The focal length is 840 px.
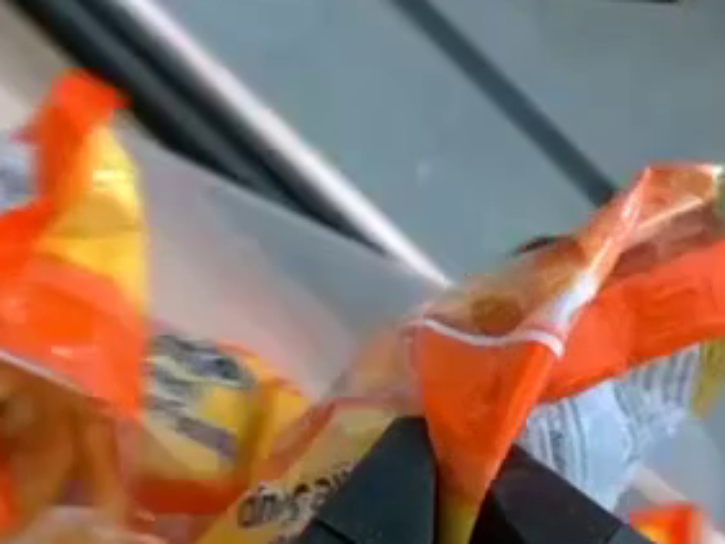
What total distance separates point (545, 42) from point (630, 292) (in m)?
1.723

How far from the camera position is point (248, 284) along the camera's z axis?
0.898 ft

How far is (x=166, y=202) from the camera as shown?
0.903 ft

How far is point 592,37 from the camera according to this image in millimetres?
1787

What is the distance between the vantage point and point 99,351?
151 mm

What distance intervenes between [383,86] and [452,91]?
0.474 ft

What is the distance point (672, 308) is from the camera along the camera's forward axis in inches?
3.73

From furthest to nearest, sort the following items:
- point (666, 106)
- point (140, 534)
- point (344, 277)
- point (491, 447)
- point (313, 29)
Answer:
point (666, 106), point (313, 29), point (344, 277), point (140, 534), point (491, 447)

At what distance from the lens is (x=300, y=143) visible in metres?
0.288

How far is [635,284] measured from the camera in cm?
9.4

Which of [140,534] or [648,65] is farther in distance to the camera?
[648,65]

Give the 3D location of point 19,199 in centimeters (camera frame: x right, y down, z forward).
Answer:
(-6.4, -1.3, 15.8)

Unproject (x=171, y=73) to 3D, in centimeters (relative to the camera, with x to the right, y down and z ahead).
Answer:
(-6.2, -6.5, 27.9)

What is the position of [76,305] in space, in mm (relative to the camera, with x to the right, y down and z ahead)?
(-51, 6, 152)

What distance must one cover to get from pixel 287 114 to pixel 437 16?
0.419m

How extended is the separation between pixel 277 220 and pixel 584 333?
0.193m

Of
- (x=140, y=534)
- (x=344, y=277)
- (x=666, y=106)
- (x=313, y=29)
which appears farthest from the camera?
(x=666, y=106)

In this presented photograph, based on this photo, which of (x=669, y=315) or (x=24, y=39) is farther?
(x=24, y=39)

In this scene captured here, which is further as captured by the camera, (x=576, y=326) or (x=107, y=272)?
(x=107, y=272)

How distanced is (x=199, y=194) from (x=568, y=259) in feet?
0.656

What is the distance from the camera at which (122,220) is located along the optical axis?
16.0cm

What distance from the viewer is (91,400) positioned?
148mm

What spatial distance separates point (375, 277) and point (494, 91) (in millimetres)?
1390
